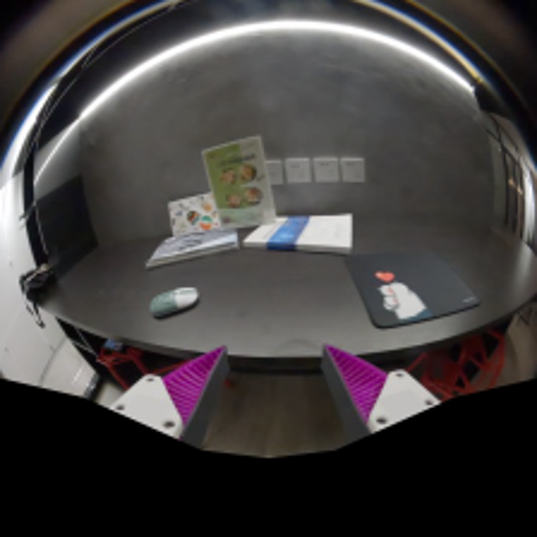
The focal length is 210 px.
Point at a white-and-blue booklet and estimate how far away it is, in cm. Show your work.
Location: (308, 233)
Endpoints: (252, 233), (351, 233)
Span in pixels = 351 - 252 = 99 px
Actual span ~ 29.4 cm
Distance from the camera = focal length * actual span / span in pixels = 210 * 29.4 / 99 = 62.4 cm
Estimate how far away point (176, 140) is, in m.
0.670
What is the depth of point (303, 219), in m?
0.700
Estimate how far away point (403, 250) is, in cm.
49.0
